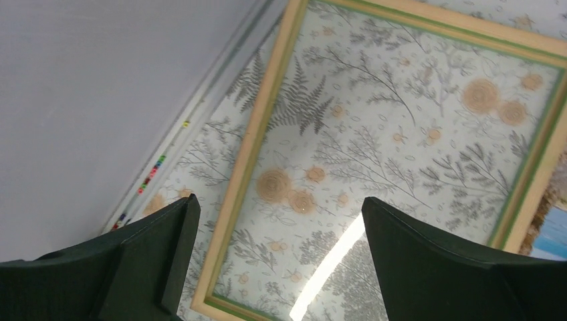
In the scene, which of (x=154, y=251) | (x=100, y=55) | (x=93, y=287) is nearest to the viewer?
(x=93, y=287)

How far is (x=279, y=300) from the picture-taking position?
1.220ft

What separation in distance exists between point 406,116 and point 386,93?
36 millimetres

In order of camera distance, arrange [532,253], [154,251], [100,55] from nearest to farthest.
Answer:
[154,251] → [532,253] → [100,55]

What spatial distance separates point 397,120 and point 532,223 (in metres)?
0.19

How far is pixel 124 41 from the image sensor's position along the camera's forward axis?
1.158ft

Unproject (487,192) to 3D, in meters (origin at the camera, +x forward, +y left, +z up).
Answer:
(0.332, -0.236, -0.034)

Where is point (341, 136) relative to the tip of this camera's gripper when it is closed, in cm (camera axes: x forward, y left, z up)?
(20.1, -7.1, 5.1)

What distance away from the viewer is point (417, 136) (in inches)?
13.33

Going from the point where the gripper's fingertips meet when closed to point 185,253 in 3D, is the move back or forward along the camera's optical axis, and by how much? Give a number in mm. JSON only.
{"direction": "back", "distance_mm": 22}

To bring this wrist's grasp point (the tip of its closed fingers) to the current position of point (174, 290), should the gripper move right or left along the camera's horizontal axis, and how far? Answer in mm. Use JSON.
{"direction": "left", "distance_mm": 42}

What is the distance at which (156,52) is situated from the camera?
1.152 feet

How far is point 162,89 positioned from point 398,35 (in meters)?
0.29

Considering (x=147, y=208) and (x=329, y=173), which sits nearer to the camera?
(x=329, y=173)

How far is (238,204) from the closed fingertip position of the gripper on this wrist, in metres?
0.22

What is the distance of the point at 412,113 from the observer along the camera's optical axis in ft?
1.11

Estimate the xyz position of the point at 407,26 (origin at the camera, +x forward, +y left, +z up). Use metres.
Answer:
(0.332, -0.143, 0.160)

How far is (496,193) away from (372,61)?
21.1 cm

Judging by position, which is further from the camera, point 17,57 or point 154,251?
point 17,57

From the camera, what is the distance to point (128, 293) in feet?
0.27

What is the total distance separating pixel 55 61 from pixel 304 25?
0.32 metres

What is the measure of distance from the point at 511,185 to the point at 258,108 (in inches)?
12.15

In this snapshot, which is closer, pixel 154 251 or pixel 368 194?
pixel 154 251

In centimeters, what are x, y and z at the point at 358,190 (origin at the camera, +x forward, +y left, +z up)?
(35.1, -8.9, -3.3)

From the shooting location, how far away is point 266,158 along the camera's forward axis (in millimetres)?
363

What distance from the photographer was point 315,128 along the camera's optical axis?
1.158 ft

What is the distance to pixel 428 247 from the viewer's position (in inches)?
3.19
